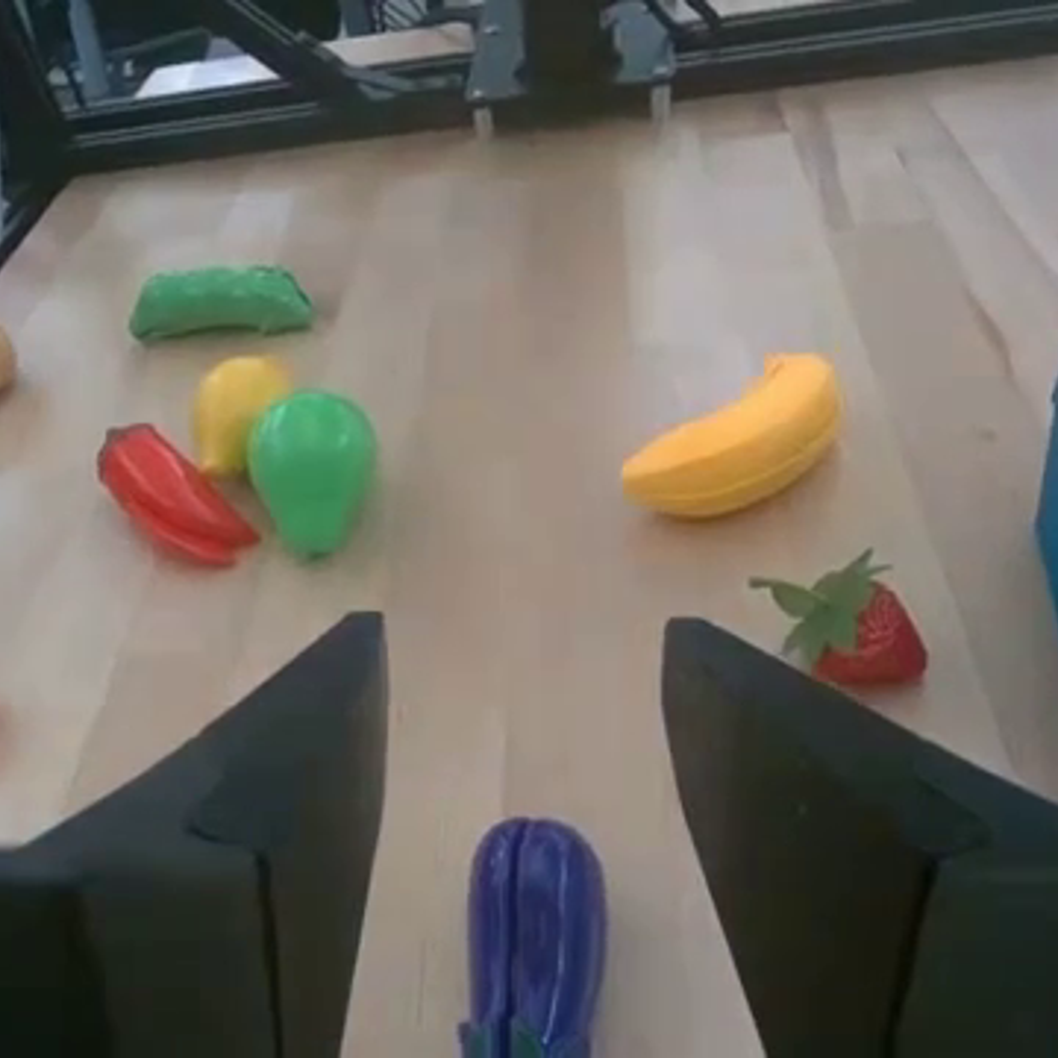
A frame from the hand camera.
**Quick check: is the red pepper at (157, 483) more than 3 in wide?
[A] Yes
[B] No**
[B] No

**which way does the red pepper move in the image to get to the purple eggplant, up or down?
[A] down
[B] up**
[A] down

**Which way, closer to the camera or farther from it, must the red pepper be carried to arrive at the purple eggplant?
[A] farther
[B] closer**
[B] closer

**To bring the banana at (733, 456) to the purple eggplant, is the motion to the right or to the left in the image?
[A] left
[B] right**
[A] left

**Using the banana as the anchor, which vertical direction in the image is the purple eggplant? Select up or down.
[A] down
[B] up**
[A] down

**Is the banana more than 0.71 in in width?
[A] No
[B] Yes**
[B] Yes

